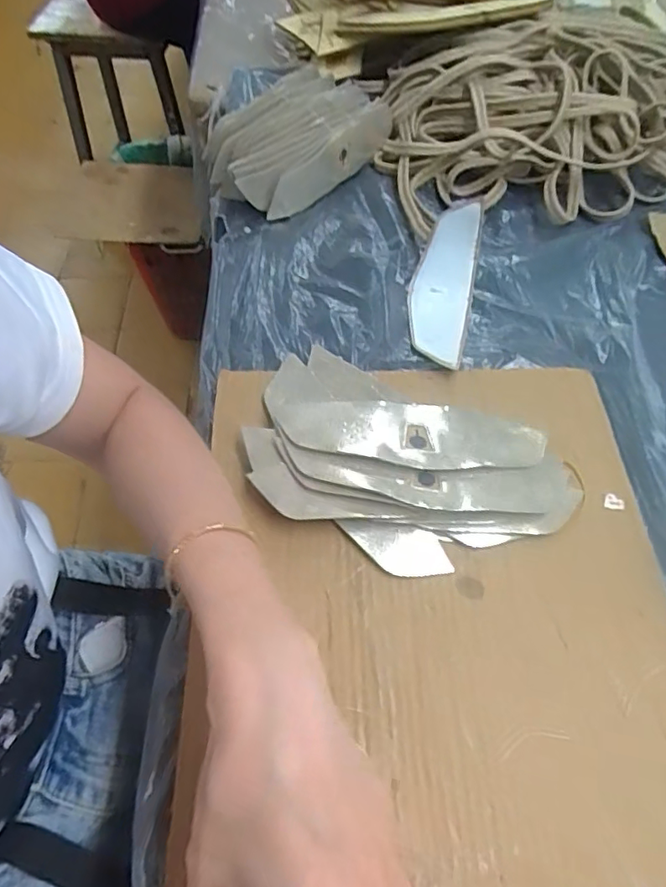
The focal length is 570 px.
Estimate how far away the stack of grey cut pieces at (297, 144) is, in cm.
56.2
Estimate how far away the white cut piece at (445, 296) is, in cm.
46.3
